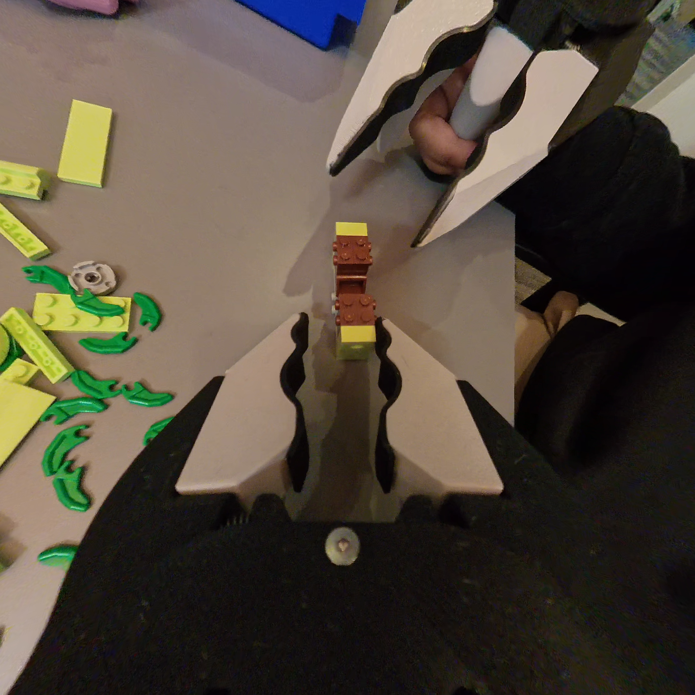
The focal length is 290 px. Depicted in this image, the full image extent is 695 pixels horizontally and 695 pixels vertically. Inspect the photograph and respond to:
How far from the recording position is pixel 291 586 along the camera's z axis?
45mm

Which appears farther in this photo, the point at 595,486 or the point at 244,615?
the point at 595,486

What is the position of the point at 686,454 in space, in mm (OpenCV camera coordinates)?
(166, 53, 143)

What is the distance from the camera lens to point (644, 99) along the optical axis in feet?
6.756

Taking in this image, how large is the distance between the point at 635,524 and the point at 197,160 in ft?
0.973

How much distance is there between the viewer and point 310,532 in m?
0.052

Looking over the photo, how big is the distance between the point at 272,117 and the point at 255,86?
1.02 inches

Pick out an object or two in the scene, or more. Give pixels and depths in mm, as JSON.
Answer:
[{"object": "blue box", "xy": [308, 19], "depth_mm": 212}, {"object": "grey table", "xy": [225, 188], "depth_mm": 167}]

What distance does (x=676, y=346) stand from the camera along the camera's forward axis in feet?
0.559

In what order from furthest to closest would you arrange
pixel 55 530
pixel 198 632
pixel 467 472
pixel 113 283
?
pixel 113 283 → pixel 55 530 → pixel 467 472 → pixel 198 632

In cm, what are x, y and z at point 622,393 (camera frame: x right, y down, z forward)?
(16.1, 2.7, 17.0)

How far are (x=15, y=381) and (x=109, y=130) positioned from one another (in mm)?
131

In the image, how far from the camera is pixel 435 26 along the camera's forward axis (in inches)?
4.54

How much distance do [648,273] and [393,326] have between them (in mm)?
294

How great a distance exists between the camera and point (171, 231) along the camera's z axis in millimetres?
149

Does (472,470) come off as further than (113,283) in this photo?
No

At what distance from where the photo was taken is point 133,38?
0.569ft

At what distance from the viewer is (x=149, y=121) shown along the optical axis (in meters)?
0.162
